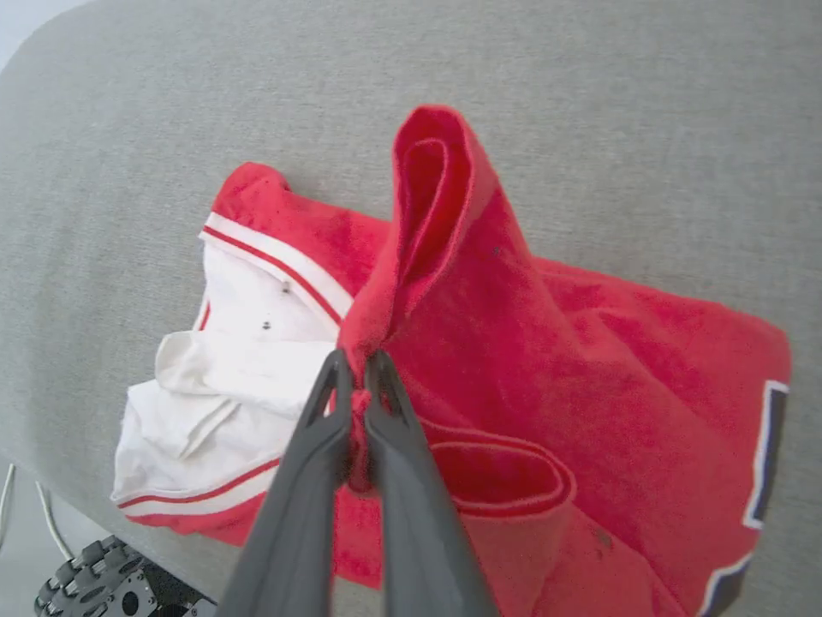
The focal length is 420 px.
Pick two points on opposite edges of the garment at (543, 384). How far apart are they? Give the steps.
True size ≈ 24.8 cm
Edges: (204, 290), (777, 450)
Size in the image = √((777 - 204)² + (450 - 290)²) = 595 px
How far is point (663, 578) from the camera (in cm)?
13.3
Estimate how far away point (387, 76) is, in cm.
24.7
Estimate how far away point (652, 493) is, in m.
0.137
